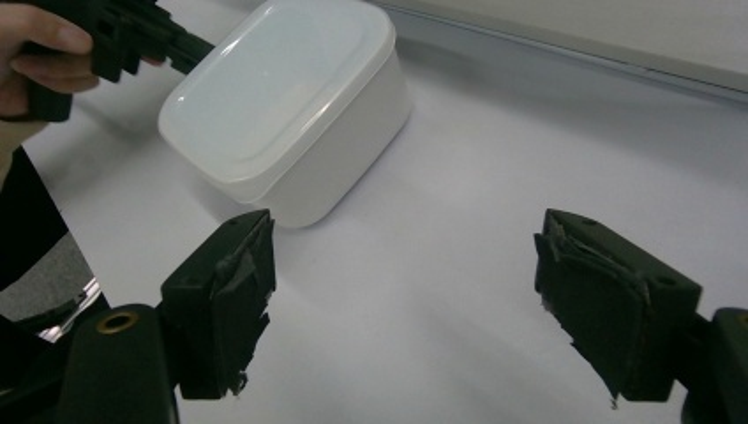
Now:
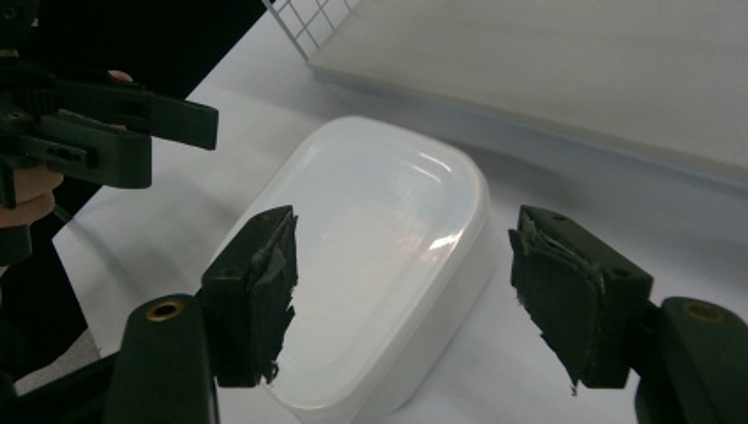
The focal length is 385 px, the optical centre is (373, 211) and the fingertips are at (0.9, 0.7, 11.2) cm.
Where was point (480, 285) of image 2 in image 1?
[395, 129]
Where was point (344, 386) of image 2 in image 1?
[264, 163]
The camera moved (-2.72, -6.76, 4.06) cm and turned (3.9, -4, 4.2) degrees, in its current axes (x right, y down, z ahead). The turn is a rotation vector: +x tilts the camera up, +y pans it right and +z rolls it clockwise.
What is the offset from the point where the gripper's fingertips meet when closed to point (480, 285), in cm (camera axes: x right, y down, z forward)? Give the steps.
Match in image 1: (395, 129)
Lens distortion: small
Corrected for the turn = (395, 129) rotated by (-3.9, 4, -4.2) degrees = (417, 153)
Shift in y = 153 − 285 = -132 px
Pixels from centre = 153 − 211 = -58 px
Depth = (focal length × move down − pixels from centre × move ahead) ÷ shift = (385 × (-6.76) − (-58) × 4.06) ÷ (-132) = (-2602.6 − (-235.48)) ÷ (-132) = -2367.12 ÷ (-132) = 17.9 cm
Right of the camera = (x − centre x) × depth ÷ focal length = (480 − 373) × 17.9 ÷ 385 = 5.0 cm
Down from the camera = (y − centre y) × depth ÷ focal length = (285 − 211) × 17.9 ÷ 385 = 3.4 cm
Offset = (right, down, depth) − fingertips = (5.0, 3.4, 17.9) − (0.9, 0.7, 11.2) = (4.1, 2.7, 6.7) cm
Between the fingers? no
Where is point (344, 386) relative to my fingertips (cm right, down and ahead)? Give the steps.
Match in image 1: (264, 163)
Lens distortion: small
Corrected for the turn = (264, 163) rotated by (-3.9, 4, -4.2) degrees = (291, 197)
Shift in y = 197 − 386 = -189 px
Pixels from centre = 197 − 211 = -14 px
Depth = (focal length × move down − pixels from centre × move ahead) ÷ shift = (385 × (-6.76) − (-14) × 4.06) ÷ (-189) = (-2602.6 − (-56.84)) ÷ (-189) = -2545.76 ÷ (-189) = 13.5 cm
Right of the camera = (x − centre x) × depth ÷ focal length = (344 − 373) × 13.5 ÷ 385 = -1.0 cm
Down from the camera = (y − centre y) × depth ÷ focal length = (386 − 211) × 13.5 ÷ 385 = 6.1 cm
Offset = (right, down, depth) − fingertips = (-1.0, 6.1, 13.5) − (0.9, 0.7, 11.2) = (-1.9, 5.4, 2.3) cm
Between the fingers? no
